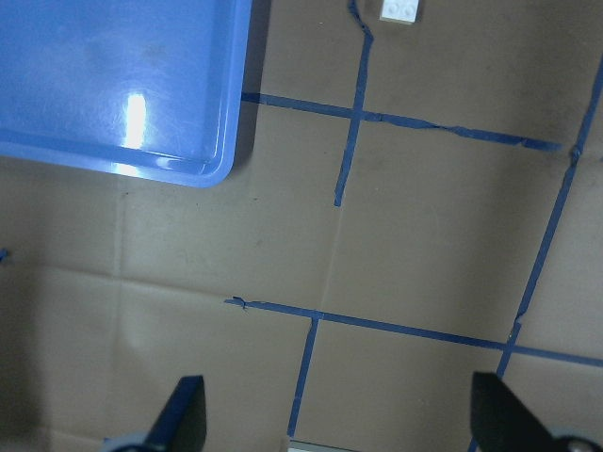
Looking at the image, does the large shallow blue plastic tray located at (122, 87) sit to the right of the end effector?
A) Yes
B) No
B

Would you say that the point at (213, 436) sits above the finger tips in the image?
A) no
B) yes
A

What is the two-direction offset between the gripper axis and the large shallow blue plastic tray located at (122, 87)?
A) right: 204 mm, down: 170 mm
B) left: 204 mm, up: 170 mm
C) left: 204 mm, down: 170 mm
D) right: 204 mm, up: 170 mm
B

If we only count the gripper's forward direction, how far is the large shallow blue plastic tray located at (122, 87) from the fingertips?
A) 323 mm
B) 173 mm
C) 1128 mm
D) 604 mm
A

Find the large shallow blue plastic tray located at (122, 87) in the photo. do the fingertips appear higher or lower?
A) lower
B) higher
A

